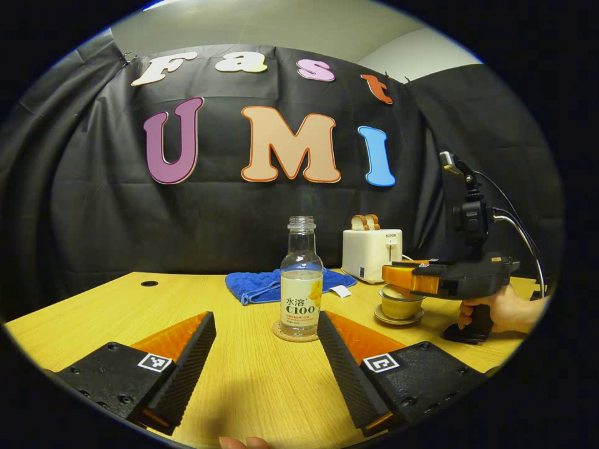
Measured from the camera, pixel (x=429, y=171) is 834 millimetres away.
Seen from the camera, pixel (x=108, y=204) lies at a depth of 436 millimetres.
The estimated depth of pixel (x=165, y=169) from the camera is 490 millimetres.
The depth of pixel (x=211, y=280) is 532 millimetres.
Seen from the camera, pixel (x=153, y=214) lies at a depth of 501 millimetres.
